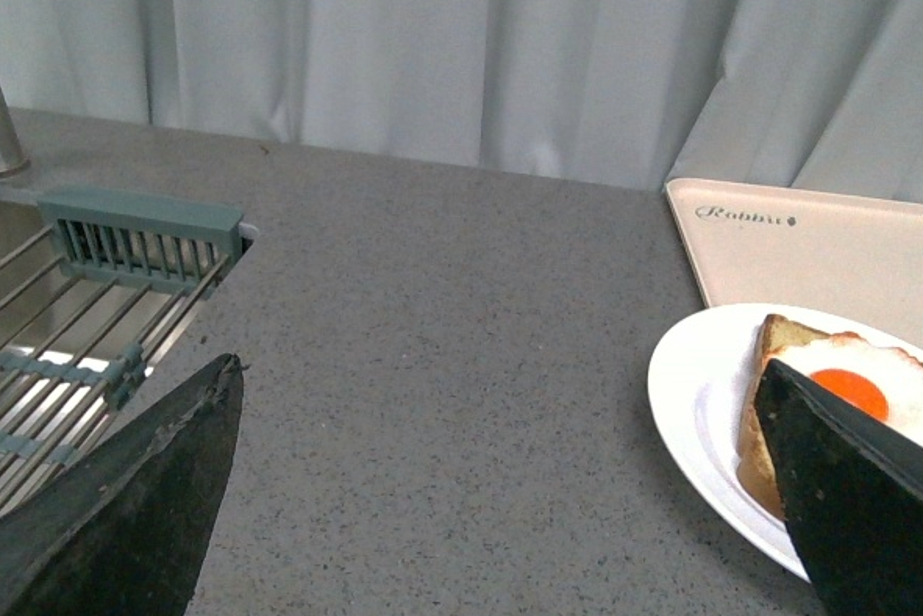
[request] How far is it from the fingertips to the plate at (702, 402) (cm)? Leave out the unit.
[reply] 33.9
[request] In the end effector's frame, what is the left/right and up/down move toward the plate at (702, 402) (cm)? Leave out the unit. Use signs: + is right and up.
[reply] [16.0, -20.4]
